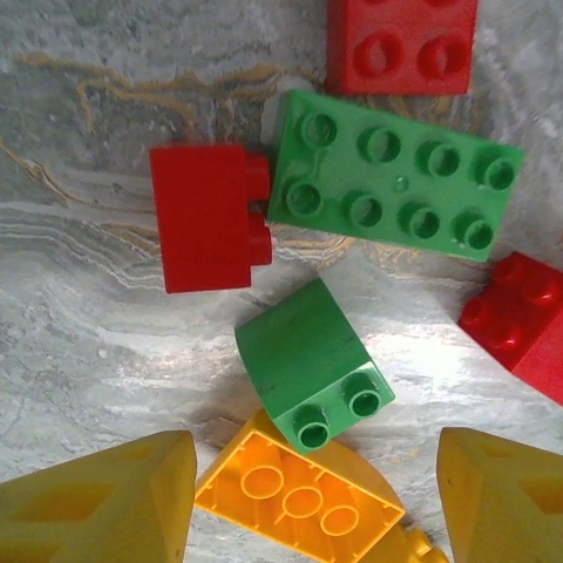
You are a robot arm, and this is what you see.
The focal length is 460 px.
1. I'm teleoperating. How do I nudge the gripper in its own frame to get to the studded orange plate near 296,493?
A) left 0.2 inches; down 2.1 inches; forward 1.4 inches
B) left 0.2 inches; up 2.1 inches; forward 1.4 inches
A)
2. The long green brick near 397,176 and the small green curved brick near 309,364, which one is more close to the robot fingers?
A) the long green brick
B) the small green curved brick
B)
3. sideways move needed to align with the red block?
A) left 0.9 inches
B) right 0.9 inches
A)
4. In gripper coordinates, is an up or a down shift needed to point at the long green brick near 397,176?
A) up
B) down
A)
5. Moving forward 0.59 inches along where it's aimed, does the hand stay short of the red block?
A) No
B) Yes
B)
